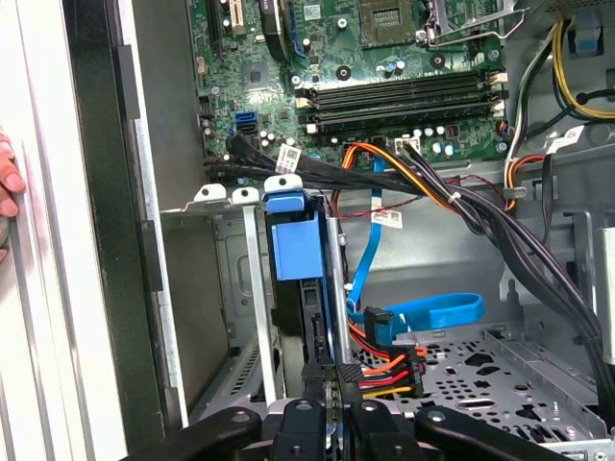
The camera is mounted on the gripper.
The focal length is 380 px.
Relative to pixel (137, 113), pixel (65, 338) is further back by 19 centimetres.
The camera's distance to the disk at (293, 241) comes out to 17 centimetres.
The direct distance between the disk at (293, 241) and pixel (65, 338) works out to 30 centimetres.
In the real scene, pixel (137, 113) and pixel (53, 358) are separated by 30 centimetres, point to point.
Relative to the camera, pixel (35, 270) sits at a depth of 35 centimetres.
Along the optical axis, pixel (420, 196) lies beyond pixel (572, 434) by 9 centimetres.
